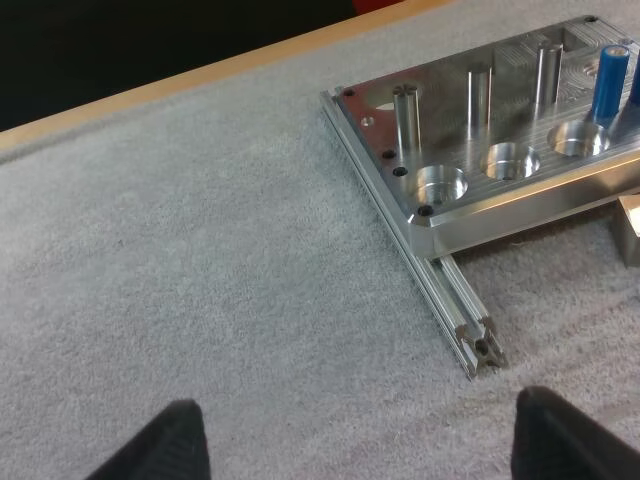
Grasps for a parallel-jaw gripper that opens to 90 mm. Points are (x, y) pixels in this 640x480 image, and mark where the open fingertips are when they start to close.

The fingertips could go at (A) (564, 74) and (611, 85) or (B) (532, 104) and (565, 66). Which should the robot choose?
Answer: B

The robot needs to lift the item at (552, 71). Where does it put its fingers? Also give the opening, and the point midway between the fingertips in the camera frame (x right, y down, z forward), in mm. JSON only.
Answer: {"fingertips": [[514, 77], [579, 91]], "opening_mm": 49, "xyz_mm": [157, -122, 450]}

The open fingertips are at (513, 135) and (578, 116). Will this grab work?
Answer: No

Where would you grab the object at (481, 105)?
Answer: [[450, 106], [505, 104]]

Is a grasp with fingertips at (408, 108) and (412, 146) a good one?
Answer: Yes

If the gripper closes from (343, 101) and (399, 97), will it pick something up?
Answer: No

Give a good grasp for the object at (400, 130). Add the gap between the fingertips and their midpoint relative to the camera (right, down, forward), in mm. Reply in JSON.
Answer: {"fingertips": [[381, 130], [434, 124]], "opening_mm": 38, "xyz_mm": [55, -90, 440]}

